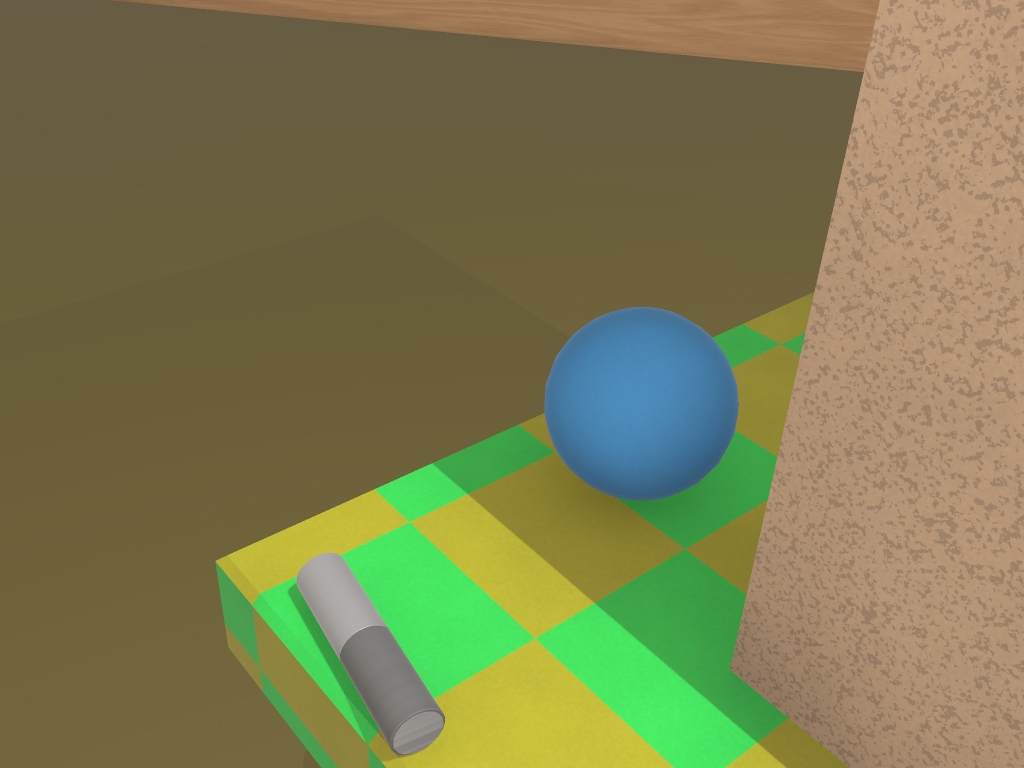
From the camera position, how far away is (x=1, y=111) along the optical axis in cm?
295.7

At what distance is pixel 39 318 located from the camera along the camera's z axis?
2057mm

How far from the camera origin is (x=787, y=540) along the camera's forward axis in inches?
7.10

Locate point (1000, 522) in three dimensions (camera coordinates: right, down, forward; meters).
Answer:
(0.067, 0.019, 0.147)

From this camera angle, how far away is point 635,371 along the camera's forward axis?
0.719ft

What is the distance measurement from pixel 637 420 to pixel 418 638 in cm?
6.1

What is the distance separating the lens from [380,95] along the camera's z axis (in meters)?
3.19

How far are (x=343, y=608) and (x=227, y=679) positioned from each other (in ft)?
4.08

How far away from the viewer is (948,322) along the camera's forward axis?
0.14 m

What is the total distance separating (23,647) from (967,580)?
1444 millimetres

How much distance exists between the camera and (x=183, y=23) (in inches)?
146.74

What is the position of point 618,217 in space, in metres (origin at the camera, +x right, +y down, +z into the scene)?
(0.252, -0.395, 2.547)

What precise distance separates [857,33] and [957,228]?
372.6cm

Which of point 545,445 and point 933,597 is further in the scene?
point 545,445

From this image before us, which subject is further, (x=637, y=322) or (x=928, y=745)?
(x=637, y=322)

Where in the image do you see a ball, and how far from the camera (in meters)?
(641, 403), 0.218 meters

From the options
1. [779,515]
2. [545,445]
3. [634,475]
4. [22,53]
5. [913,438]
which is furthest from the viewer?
[22,53]

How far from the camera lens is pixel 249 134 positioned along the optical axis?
289.1 cm
